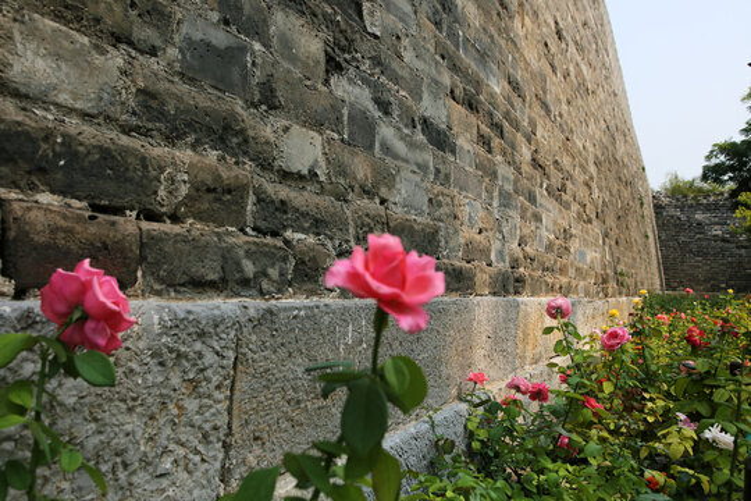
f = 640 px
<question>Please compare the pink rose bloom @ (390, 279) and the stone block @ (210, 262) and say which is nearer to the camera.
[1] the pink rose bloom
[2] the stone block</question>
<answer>1</answer>
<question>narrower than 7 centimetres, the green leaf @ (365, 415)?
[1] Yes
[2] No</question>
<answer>1</answer>
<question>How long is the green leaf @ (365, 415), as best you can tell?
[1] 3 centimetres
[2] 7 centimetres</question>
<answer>2</answer>
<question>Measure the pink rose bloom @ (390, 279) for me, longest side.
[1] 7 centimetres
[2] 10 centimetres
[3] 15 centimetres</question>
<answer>2</answer>
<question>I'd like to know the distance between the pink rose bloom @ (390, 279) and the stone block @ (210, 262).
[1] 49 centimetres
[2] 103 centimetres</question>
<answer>1</answer>
